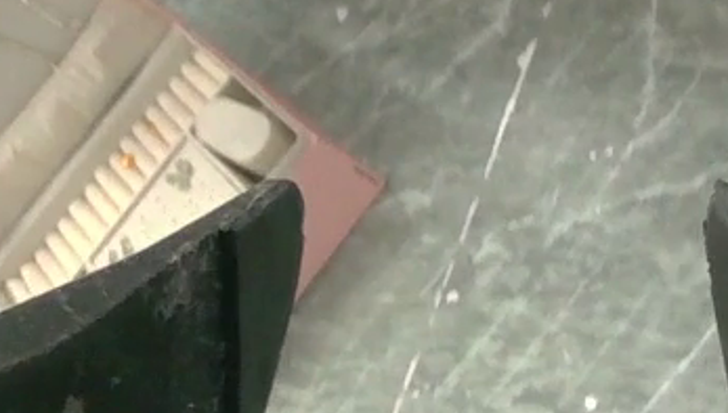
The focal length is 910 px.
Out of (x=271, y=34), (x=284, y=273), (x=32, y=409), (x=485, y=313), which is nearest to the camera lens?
(x=32, y=409)

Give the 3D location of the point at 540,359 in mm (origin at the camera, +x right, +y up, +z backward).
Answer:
(101, -87, -524)

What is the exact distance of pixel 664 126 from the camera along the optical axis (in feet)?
1.712

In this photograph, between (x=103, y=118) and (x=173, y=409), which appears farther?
(x=103, y=118)

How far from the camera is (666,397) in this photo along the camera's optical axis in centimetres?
47.3

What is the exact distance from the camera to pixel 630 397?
485 millimetres

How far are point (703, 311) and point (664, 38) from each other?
6.84 inches

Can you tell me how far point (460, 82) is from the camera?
2.047 ft

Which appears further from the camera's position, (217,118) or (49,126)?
(49,126)

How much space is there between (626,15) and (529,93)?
0.081 metres

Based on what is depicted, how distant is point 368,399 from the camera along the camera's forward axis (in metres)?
0.585

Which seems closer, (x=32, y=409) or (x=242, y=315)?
(x=32, y=409)

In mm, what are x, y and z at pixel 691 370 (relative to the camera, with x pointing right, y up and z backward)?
(172, -87, -471)

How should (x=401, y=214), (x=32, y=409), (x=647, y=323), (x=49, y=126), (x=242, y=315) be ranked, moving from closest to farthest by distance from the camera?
1. (x=32, y=409)
2. (x=242, y=315)
3. (x=647, y=323)
4. (x=401, y=214)
5. (x=49, y=126)

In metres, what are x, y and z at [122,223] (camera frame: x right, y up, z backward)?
(-0.157, -0.008, -0.656)

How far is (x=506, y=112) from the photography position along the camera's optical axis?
0.593 meters

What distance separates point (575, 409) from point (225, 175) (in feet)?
0.867

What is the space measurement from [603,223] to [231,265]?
43.2cm

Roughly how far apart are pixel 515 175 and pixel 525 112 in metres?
0.044

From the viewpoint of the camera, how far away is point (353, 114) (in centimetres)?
67.2

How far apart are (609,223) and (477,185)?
97 millimetres

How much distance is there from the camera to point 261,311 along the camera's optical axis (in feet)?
0.451

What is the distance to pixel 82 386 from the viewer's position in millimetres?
89
